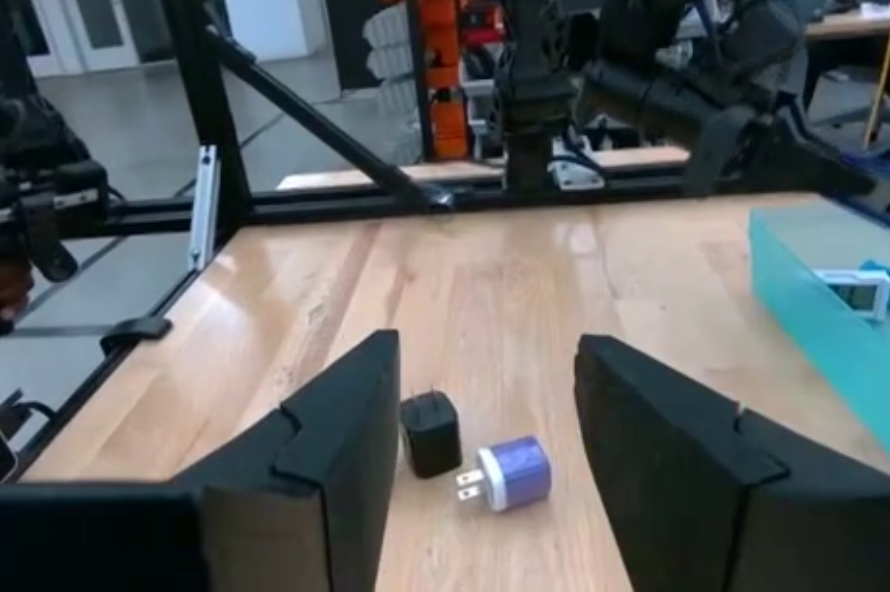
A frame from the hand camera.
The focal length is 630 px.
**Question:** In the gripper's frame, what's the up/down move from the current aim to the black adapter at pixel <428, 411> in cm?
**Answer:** Shift 16.5 centimetres down to line up.

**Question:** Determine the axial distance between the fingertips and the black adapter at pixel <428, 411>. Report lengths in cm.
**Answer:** 22.2 centimetres.

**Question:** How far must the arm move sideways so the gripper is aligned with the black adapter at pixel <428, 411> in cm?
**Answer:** Approximately 0.7 centimetres left.

